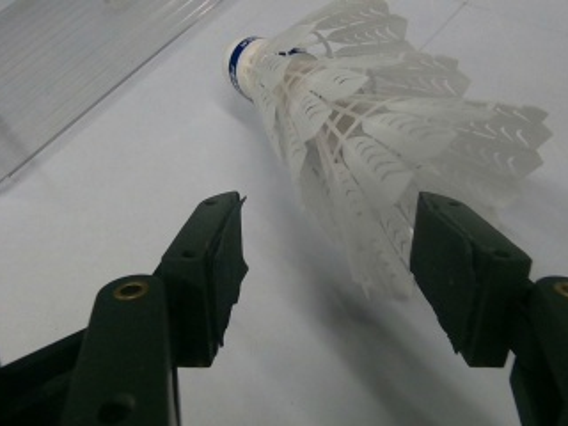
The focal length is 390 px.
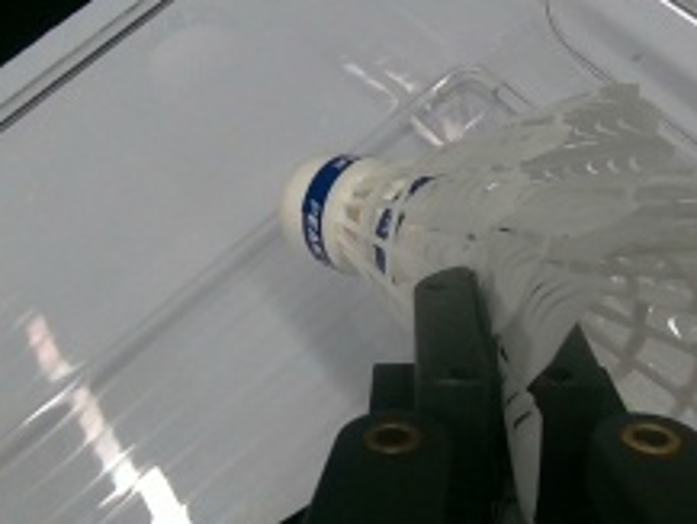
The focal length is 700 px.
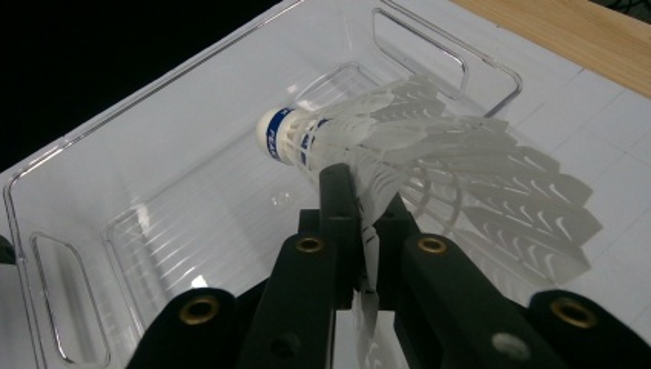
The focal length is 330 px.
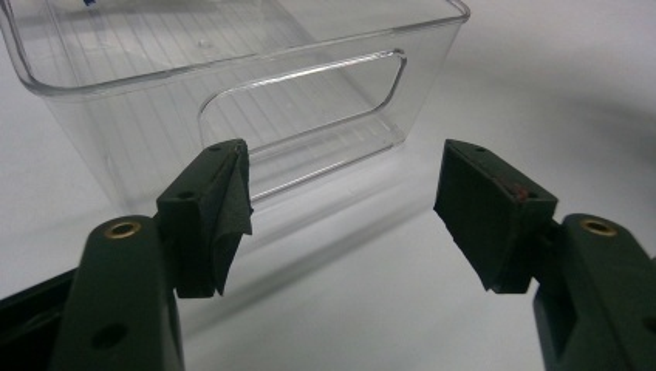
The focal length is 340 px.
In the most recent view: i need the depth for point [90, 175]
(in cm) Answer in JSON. {"estimate_cm": 15.5}
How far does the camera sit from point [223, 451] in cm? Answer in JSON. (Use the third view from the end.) {"estimate_cm": 18.2}
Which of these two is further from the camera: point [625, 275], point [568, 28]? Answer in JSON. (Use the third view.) {"estimate": "point [568, 28]"}
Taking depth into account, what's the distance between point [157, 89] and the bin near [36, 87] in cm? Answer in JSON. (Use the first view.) {"estimate_cm": 8.3}
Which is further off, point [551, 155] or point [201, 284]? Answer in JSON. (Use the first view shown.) {"estimate": "point [551, 155]"}
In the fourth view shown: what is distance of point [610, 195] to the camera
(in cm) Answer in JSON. {"estimate_cm": 20.9}
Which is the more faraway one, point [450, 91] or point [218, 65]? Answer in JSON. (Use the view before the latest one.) {"estimate": "point [218, 65]"}
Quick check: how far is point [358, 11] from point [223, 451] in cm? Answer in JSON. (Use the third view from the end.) {"estimate_cm": 14.7}
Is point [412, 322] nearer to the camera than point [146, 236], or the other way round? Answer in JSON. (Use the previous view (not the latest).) {"estimate": "point [412, 322]"}
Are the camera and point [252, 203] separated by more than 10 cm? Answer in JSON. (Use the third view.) {"estimate": true}
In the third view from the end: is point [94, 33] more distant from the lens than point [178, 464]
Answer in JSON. {"estimate": true}
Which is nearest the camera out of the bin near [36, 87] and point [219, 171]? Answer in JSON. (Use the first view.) {"estimate": "point [219, 171]"}
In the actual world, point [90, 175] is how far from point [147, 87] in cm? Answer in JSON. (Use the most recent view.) {"estimate_cm": 9.8}
